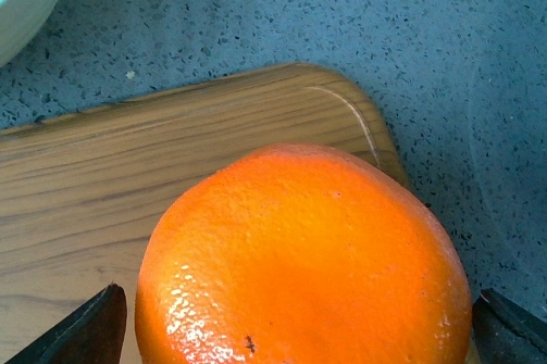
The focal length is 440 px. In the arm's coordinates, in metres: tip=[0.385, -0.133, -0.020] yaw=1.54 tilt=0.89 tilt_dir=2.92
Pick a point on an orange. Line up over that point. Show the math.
Orange: pixel (303, 301)
Going straight down, the gripper lands at: (296, 300)
Error right in the picture: about -0.007 m
Error up in the picture: about -0.003 m
Picture right, in the arm's axes = (cos(yaw), sin(yaw)) = (cos(1.54), sin(1.54)) = (0.031, 1.000)
Picture up, in the arm's axes = (-sin(yaw), cos(yaw)) = (-1.000, 0.031)
Move = error right * picture right + error up * picture up = -0.007 * (0.031, 1.000) + (-0.003) * (-1.000, 0.031) = (0.003, -0.007) m
New position = tip + move = (0.385, -0.133) + (0.003, -0.007) = (0.388, -0.140) m
Length of the move = sqrt(0.003^2 + (-0.007)^2) = 0.008 m
Lined up before the move (within 0.02 m)? 0.008 < 0.02, so yes
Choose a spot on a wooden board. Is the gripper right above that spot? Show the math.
Wooden board: pixel (37, 214)
Going straight down, the gripper lands at: (296, 300)
Error right in the picture: about -0.069 m
Error up in the picture: about 0.028 m
Picture right, in the arm's axes = (cos(yaw), sin(yaw)) = (cos(1.54), sin(1.54)) = (0.031, 1.000)
Picture up, in the arm's axes = (-sin(yaw), cos(yaw)) = (-1.000, 0.031)
Move = error right * picture right + error up * picture up = -0.069 * (0.031, 1.000) + 0.028 * (-1.000, 0.031) = (-0.030, -0.068) m
New position = tip + move = (0.385, -0.133) + (-0.030, -0.068) = (0.355, -0.201) m
Length of the move = sqrt((-0.030)^2 + (-0.068)^2) = 0.074 m
Lined up (within 0.02 m)? 0.074 >= 0.02, so no
